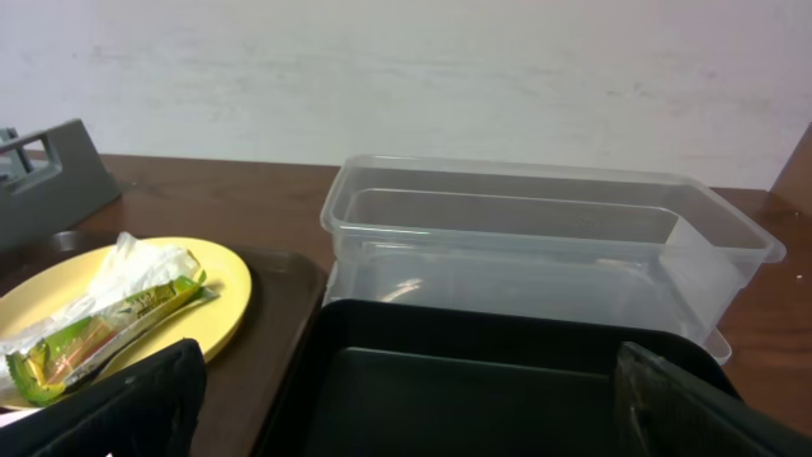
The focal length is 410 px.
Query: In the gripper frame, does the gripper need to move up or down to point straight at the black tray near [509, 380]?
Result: down
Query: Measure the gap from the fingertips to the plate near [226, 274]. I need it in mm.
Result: around 307 millimeters
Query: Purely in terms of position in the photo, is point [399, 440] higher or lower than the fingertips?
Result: lower
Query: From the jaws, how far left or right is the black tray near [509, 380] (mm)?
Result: right: 76 millimeters
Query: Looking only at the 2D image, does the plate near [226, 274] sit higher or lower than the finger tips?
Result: higher
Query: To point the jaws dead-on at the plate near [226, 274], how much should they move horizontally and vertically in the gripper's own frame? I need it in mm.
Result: left: 156 millimeters, down: 117 millimeters
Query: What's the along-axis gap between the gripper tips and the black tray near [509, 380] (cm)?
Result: around 15.2 centimeters
